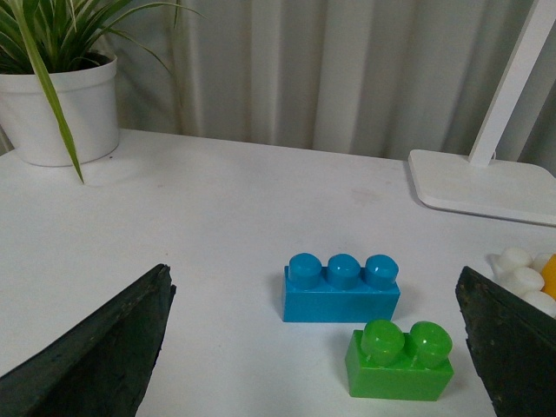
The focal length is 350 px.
distance camera the potted plant at (x=61, y=95)
Answer in a sentence.
It's 43.6 cm away.
What's the camera's distance to point (x=400, y=122)? Tell me briefly.
Estimated at 66.0 cm.
Point (x=59, y=247) further away than point (x=316, y=89)?
No
